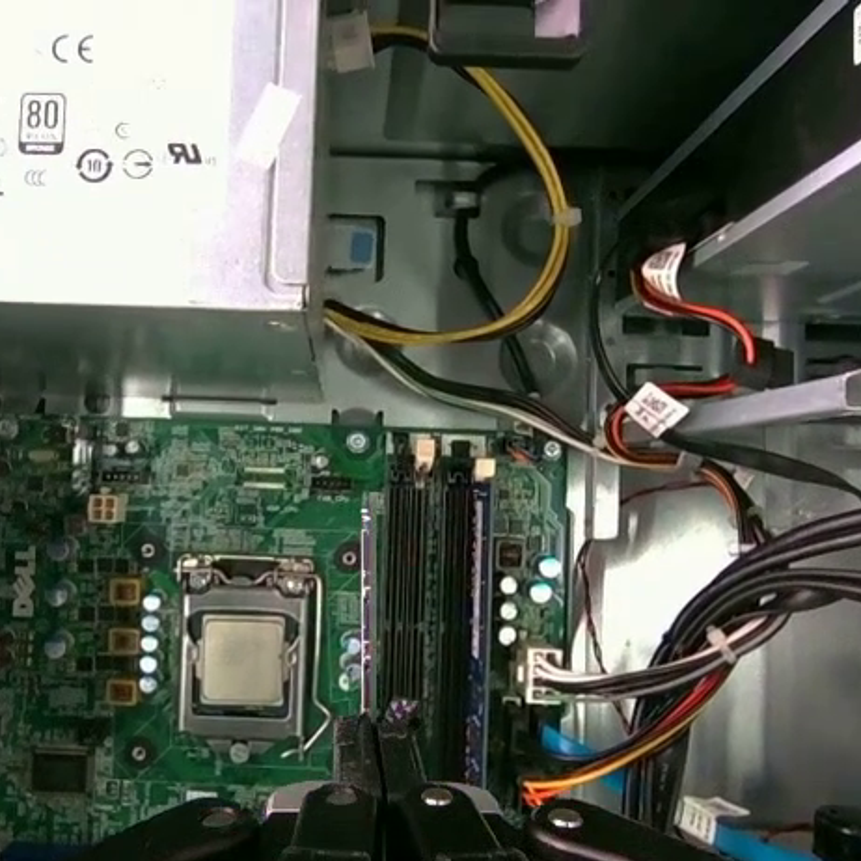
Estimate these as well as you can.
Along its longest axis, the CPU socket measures 70 mm.
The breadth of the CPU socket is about 45 mm.
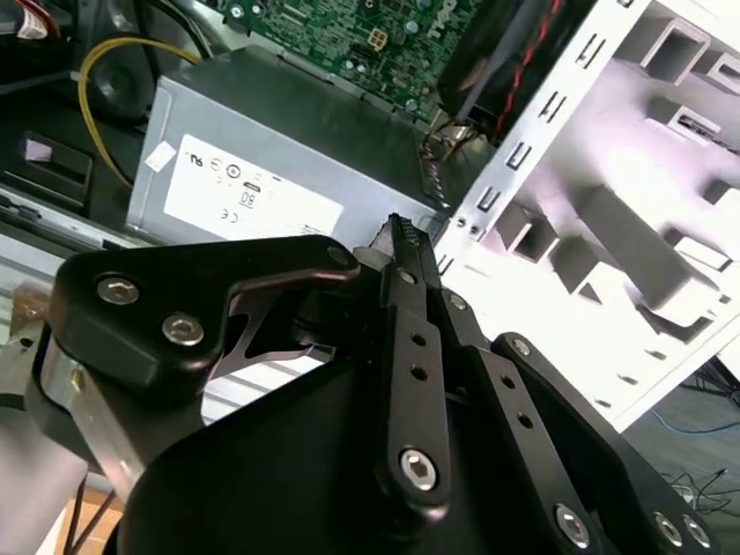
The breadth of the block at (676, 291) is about 30 mm.
